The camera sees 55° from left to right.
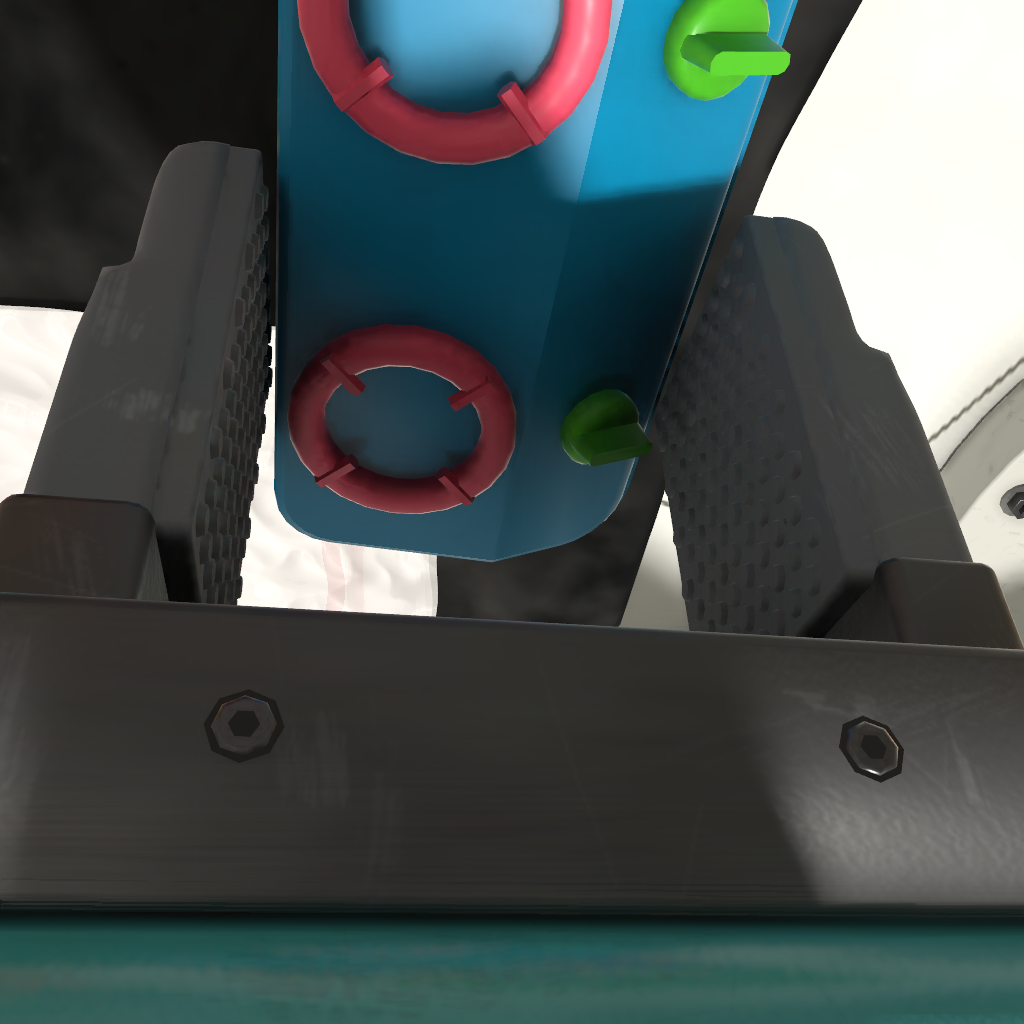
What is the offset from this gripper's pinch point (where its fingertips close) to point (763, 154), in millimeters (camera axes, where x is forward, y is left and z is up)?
(118, -66, 62)

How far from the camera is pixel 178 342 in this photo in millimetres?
88

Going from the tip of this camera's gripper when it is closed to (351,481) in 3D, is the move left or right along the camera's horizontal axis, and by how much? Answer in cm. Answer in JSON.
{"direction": "left", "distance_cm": 1.9}

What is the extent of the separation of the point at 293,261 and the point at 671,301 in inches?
1.90

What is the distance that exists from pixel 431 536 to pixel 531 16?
73 millimetres

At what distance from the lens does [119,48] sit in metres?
0.233

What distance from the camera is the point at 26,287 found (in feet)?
0.912

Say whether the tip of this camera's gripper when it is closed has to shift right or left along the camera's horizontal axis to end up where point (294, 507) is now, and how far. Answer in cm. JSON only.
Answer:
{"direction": "left", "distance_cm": 2.8}

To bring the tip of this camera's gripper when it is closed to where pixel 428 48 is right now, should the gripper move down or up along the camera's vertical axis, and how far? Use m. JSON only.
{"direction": "up", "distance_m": 0.019}

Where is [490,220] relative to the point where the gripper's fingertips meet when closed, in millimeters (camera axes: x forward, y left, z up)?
(-18, -1, 5)

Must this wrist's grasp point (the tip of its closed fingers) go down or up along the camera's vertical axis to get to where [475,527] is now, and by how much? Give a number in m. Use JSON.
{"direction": "down", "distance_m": 0.030}

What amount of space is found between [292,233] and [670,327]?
0.051 meters

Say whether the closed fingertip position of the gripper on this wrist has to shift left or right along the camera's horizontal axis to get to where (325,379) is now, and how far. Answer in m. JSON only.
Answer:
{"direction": "left", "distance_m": 0.020}

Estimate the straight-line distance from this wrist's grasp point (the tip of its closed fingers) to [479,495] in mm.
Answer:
28

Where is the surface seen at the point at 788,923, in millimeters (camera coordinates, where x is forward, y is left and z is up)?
(63, -18, -27)

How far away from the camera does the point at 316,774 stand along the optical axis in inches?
2.41

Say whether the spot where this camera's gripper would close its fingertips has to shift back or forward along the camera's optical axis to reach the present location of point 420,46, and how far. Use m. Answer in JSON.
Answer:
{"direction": "back", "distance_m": 0.031}

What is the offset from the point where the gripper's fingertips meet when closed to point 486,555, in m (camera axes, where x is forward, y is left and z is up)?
(0.020, 0.001, -0.034)

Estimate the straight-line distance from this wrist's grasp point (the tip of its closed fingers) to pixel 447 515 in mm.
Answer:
32

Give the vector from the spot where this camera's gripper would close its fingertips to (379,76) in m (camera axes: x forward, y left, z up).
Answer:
(-0.032, 0.010, 0.015)
